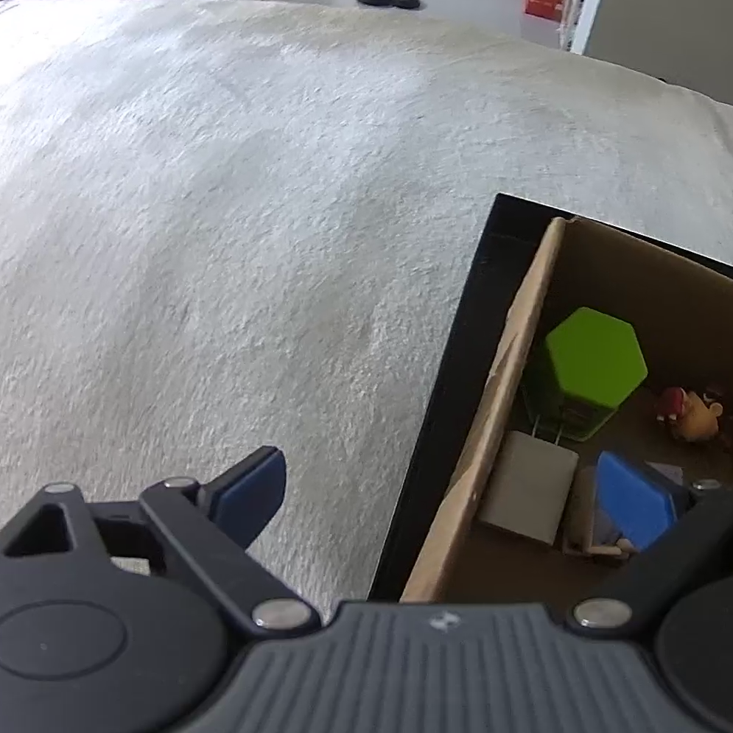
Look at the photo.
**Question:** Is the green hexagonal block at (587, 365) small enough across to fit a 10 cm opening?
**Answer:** Yes

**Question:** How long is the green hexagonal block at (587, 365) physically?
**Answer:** 6.5 cm

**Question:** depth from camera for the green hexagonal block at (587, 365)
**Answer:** 24.0 cm

